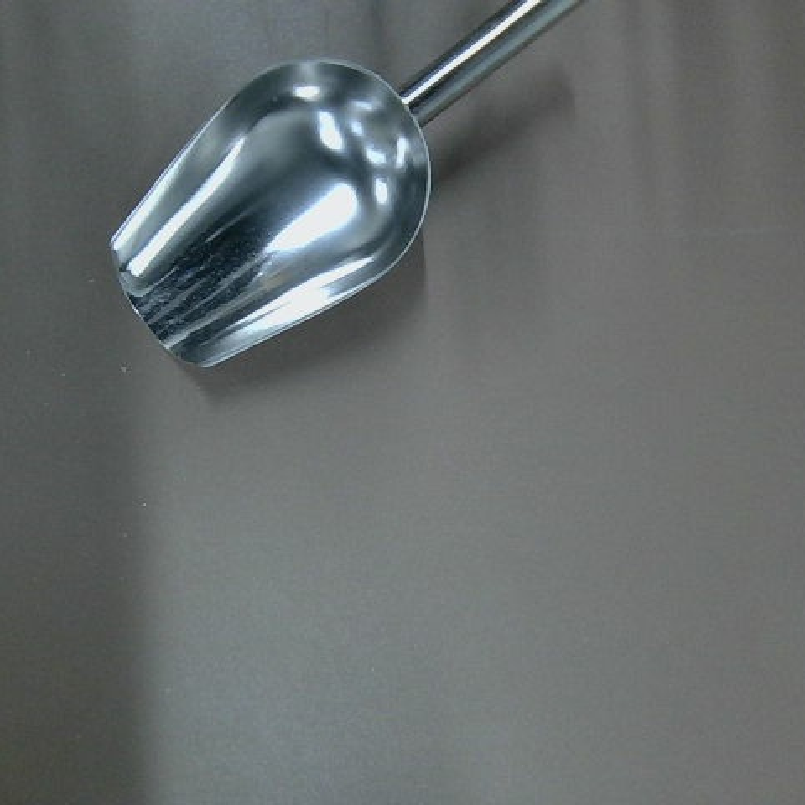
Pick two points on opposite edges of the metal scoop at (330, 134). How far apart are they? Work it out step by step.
Actual size ≈ 9.1 cm
Edge pixels: (264, 72), (422, 220)
Size in pixels = √((422 - 264)² + (220 - 72)²) = 216 px
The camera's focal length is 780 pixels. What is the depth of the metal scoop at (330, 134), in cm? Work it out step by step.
Depth = focal length · actual size / size in pixels = 780 · 9.1 / 216 = 32.9 cm
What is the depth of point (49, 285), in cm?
35.4
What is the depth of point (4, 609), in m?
0.356
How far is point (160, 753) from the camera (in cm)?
36.2
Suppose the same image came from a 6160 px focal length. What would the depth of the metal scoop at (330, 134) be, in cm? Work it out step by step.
Depth = focal length · actual size / size in pixels = 6160 · 9.1 / 216 = 259.5 cm
